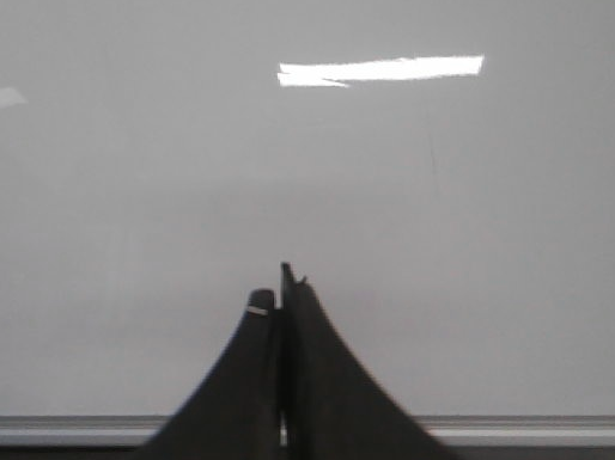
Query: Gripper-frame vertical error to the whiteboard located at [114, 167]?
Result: Down 5.3 cm.
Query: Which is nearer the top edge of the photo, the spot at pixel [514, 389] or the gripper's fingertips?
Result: The gripper's fingertips.
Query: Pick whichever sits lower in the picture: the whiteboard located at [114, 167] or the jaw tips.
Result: The jaw tips.
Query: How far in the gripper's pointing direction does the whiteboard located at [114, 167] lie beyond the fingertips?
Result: About 23.7 cm.
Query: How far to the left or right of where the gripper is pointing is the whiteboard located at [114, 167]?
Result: Left 10.1 cm.
